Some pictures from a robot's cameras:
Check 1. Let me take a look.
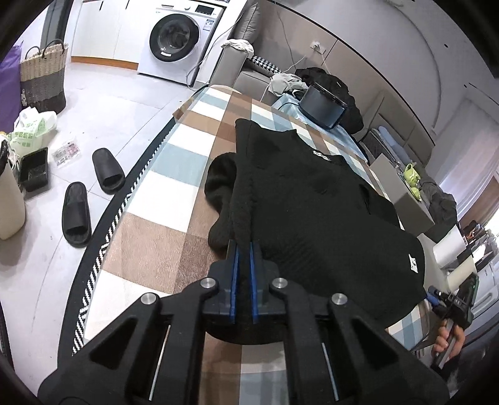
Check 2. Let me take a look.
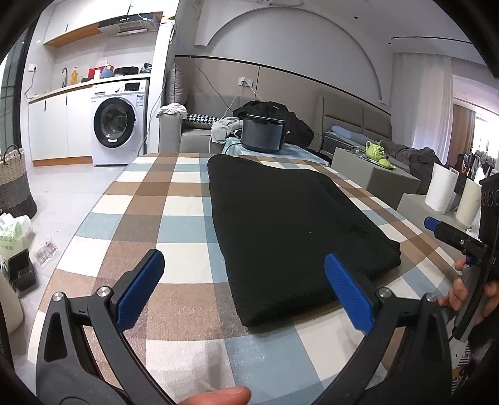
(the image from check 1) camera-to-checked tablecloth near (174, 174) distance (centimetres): 27
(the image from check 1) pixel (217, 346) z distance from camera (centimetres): 14
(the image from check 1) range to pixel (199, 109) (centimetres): 43
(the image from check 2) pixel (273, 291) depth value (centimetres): 17
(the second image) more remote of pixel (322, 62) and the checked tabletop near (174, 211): pixel (322, 62)
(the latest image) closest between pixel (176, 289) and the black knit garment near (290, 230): pixel (176, 289)
